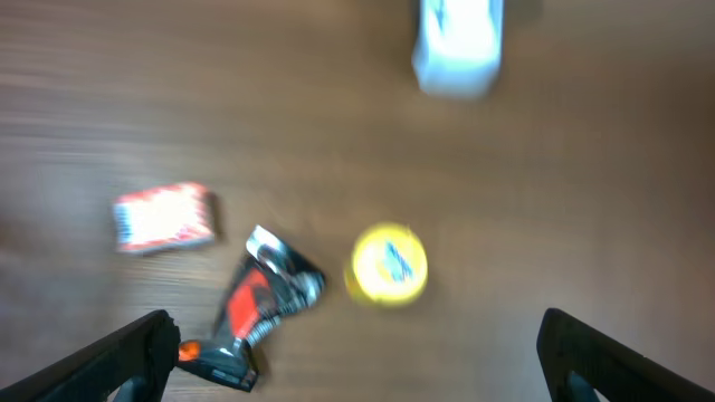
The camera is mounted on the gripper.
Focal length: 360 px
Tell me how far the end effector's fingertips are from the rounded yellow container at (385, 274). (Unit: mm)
180
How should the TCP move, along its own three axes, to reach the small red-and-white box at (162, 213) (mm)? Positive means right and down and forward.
-173, 78, 210
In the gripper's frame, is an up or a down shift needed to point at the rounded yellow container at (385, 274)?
down
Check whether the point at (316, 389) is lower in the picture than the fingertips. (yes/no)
Yes.
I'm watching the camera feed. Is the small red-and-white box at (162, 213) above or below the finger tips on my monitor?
Above.
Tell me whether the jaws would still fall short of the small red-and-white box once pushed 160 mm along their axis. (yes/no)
Yes.
